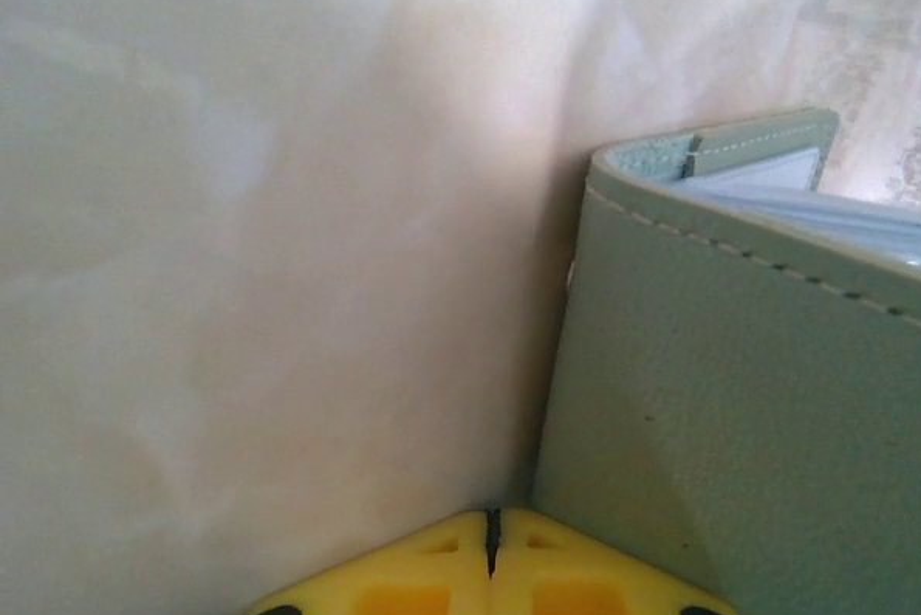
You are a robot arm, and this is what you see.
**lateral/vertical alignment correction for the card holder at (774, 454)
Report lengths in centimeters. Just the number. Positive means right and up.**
+2.6, +3.6

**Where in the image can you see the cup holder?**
cup holder not visible

